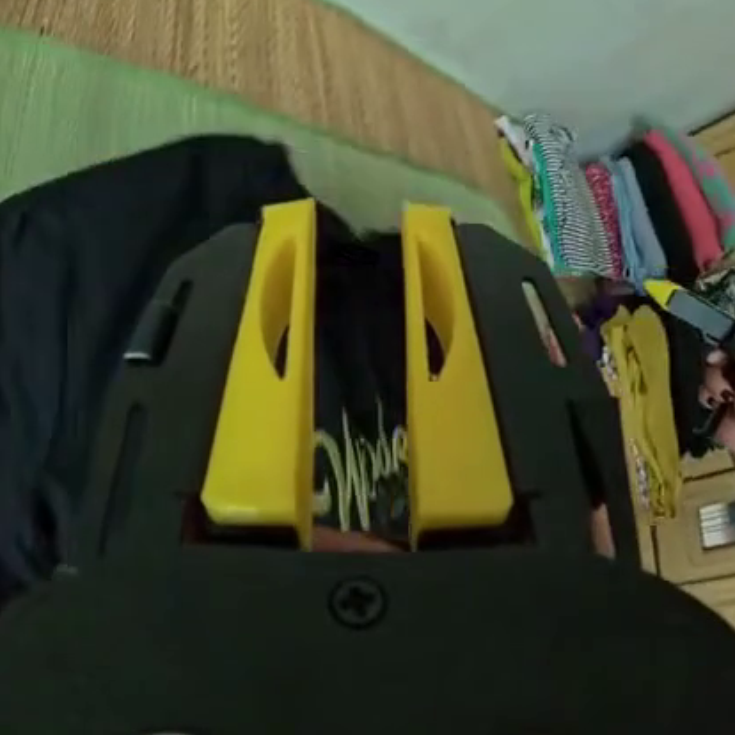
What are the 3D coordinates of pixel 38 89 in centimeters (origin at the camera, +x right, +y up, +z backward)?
(-28.4, 21.6, -32.1)

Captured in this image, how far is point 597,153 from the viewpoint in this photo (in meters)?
1.280

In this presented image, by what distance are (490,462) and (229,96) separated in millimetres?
524

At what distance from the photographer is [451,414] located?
0.262 feet

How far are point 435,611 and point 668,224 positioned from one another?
1306 mm

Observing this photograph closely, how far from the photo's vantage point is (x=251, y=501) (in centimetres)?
7.0

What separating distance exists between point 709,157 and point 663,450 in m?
0.758

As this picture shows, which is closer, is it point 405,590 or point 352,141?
point 405,590

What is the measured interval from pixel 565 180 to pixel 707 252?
47.0 cm

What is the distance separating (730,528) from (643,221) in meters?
0.981

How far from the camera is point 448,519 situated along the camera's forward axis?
0.232ft

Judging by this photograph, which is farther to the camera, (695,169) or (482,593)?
(695,169)

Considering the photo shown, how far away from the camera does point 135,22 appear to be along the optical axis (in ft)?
1.289

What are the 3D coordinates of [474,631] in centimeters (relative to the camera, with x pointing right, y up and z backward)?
(1.2, -3.1, -5.4)

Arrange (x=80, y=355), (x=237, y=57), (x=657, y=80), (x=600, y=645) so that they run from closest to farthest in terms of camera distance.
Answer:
(x=600, y=645)
(x=80, y=355)
(x=237, y=57)
(x=657, y=80)

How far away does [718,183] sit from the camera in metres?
1.000

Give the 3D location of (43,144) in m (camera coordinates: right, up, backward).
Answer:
(-0.266, 0.164, -0.325)

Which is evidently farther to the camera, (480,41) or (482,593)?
(480,41)

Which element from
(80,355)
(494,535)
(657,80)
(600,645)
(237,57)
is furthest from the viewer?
(657,80)

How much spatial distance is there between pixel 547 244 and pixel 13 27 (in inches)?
37.15

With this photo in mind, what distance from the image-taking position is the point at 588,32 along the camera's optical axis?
76.9 centimetres

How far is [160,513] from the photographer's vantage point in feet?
0.223

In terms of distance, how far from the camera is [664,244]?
1.092m
